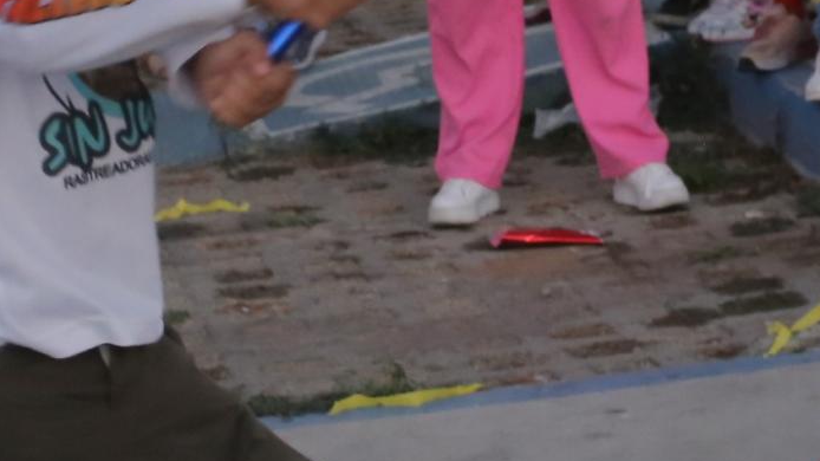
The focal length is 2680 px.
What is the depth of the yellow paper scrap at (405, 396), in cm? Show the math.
Opposite edges: (329, 405), (476, 392)
Actual span ≈ 22.3 cm
Apparent span = √((476 − 329)² + (405 − 392)²) = 148 px
Depth = focal length × actual span / apparent span = 2680 × 22.3 / 148 = 403.8 cm
